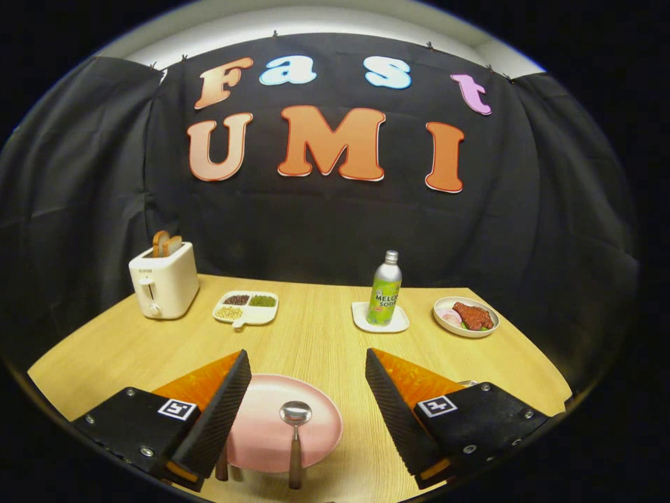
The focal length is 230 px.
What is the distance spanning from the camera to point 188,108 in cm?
61.9

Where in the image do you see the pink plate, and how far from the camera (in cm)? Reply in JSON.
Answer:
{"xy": [264, 429], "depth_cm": 19.8}

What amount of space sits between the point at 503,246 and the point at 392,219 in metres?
0.527

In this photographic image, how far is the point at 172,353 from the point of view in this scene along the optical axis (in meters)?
0.309

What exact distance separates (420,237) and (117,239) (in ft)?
3.951

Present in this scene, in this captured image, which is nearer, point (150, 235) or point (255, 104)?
point (255, 104)

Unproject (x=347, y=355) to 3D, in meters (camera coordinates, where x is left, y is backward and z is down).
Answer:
(-0.028, -0.394, 0.226)

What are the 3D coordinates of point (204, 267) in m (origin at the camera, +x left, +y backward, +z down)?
(0.544, -0.843, 0.075)

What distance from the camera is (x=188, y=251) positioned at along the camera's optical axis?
1.624 feet

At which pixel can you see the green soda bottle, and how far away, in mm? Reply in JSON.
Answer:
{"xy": [385, 290], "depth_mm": 472}

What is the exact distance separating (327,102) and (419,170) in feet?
1.364

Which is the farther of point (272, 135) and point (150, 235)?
point (150, 235)

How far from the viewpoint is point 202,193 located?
0.743 meters

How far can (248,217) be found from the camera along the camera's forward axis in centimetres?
77.3

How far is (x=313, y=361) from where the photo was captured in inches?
14.57

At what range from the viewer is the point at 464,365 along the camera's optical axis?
347 mm

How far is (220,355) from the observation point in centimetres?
34.3

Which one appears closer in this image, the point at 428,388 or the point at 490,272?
the point at 428,388

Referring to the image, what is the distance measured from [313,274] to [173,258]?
0.501 meters

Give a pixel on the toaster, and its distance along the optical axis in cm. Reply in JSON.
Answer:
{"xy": [163, 279], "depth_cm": 38.2}
